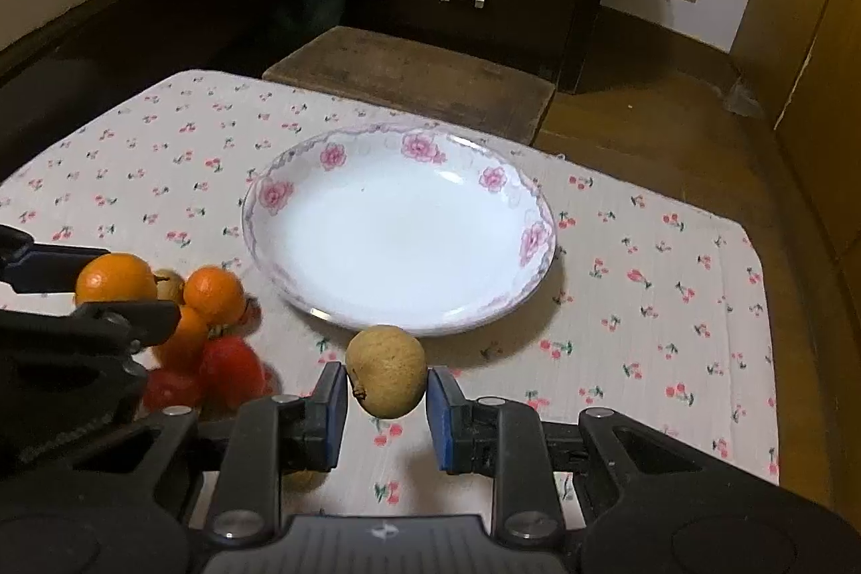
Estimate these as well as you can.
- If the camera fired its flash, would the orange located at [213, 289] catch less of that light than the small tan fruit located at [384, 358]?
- Yes.
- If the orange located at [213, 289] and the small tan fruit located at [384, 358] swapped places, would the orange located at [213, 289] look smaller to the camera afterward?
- No.
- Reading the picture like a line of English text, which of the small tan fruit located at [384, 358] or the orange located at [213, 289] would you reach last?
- The small tan fruit.
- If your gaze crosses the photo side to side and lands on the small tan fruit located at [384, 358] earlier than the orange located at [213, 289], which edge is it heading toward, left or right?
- Left.
